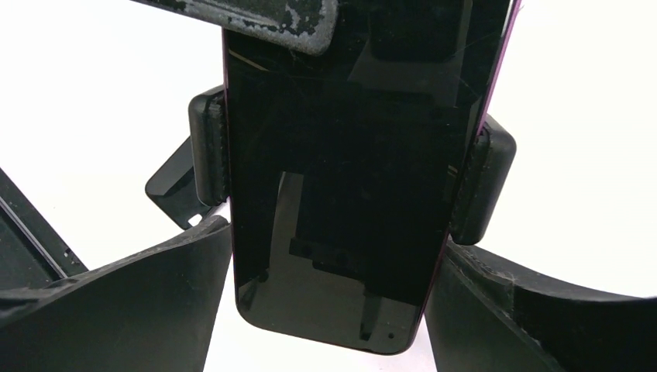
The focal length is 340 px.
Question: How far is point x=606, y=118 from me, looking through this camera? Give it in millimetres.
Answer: 330 mm.

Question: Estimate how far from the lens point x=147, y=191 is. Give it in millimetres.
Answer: 328 mm.

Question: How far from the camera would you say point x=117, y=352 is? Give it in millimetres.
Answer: 69 mm.

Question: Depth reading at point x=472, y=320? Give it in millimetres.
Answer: 89 mm.

